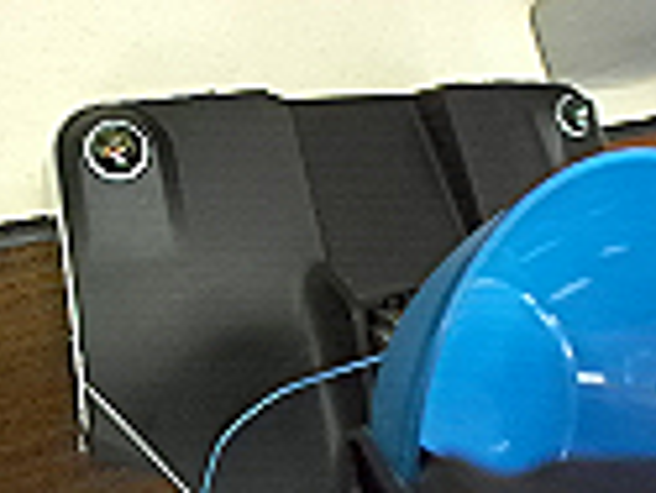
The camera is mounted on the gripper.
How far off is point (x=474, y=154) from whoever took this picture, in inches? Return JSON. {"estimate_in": 22.0}
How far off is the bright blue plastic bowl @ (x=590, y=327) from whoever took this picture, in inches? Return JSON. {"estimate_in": 7.8}
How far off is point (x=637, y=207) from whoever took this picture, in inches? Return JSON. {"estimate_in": 6.6}
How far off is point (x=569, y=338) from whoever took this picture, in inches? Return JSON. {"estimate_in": 8.0}
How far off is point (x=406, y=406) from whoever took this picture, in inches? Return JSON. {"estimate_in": 5.2}
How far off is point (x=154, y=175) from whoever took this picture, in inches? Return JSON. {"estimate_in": 16.5}
